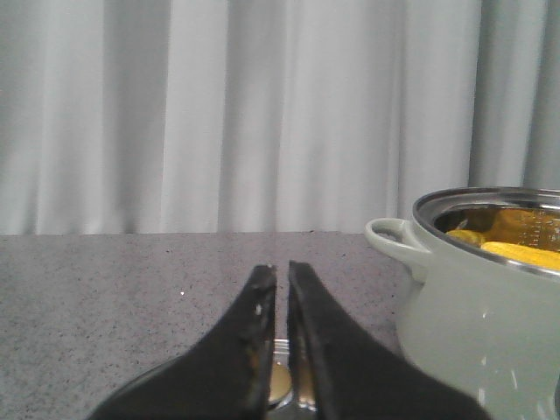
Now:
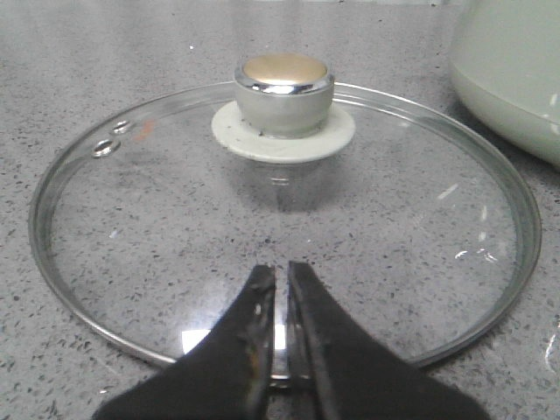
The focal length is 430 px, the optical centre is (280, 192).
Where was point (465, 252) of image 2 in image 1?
out of view
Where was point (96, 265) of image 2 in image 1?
out of view
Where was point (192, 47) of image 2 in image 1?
[182, 293]
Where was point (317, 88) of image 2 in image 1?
[285, 406]
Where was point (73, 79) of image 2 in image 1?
[76, 339]
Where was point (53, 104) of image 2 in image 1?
[58, 374]
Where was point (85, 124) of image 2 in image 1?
[85, 399]
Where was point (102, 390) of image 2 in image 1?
out of view
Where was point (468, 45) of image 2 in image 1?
[407, 329]
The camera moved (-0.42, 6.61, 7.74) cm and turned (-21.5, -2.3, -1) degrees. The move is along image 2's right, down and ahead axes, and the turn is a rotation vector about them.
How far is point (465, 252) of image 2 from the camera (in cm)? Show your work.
Match in image 1: out of view, so can't triangulate
Estimated depth ≈ 19.2 cm
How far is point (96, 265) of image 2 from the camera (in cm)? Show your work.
Match in image 1: out of view, so can't triangulate
Estimated depth ≈ 18.1 cm
